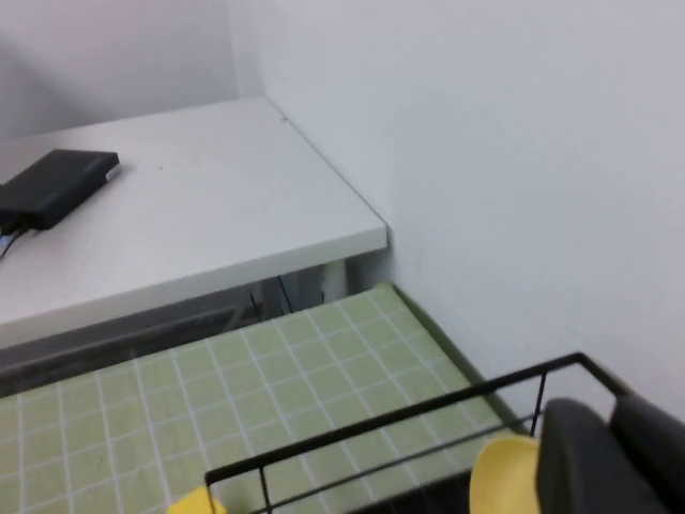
- Which is closer: point (673, 189), point (386, 357)?
- Point (673, 189)
- At what distance from the camera does point (359, 463) appear?
- 571 millimetres
- Depth reading at point (94, 397)?
- 664 millimetres
